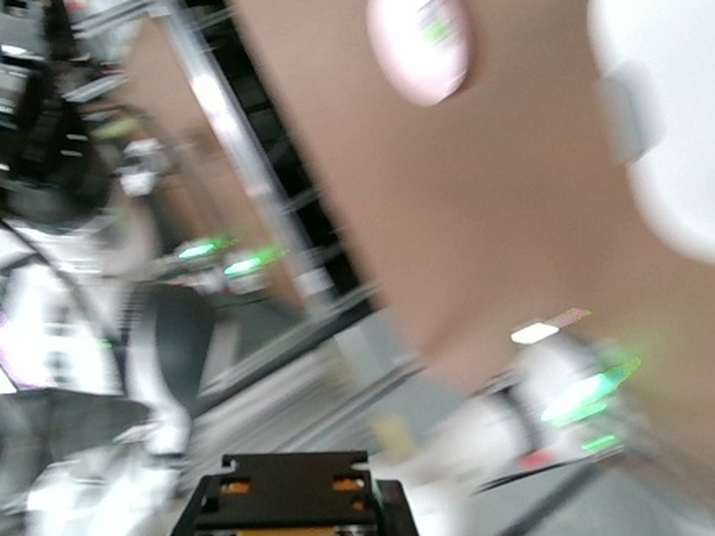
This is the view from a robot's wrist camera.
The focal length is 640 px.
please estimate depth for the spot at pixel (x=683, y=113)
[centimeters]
42.0 cm
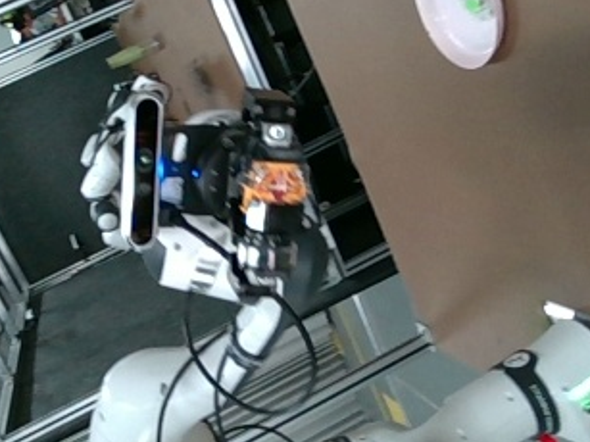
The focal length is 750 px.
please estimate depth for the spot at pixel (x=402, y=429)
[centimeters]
105.8 cm
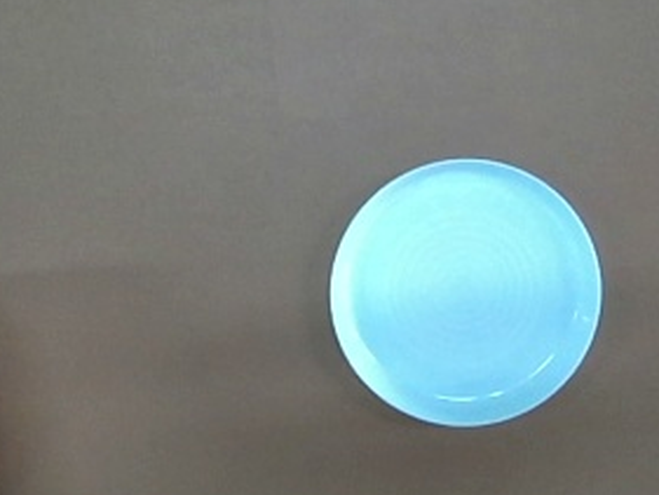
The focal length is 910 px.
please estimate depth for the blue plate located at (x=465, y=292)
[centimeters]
62.5 cm
